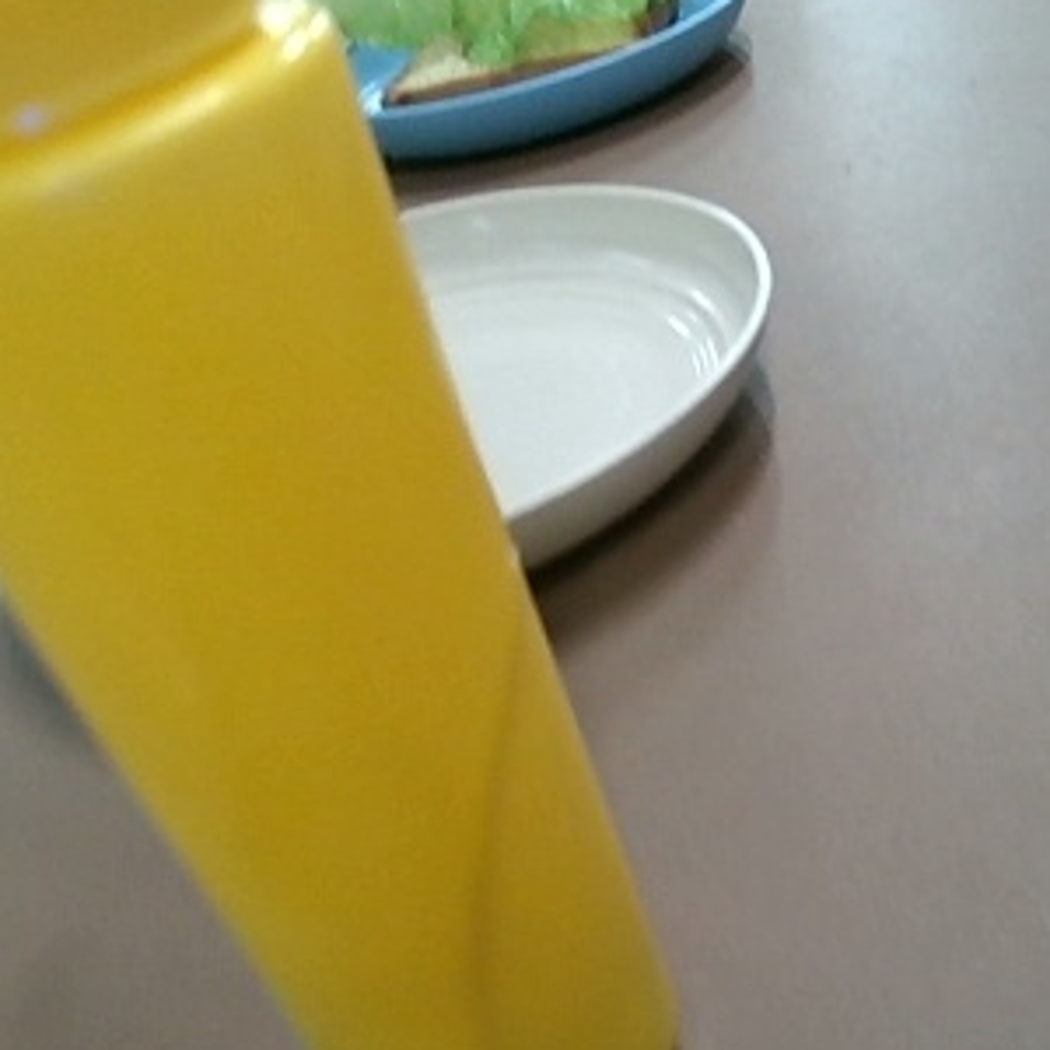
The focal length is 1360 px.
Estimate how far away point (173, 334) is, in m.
0.099
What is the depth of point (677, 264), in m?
0.359
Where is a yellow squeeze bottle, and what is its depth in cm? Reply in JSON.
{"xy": [78, 215], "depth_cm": 9.3}
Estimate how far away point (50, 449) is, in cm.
10.3
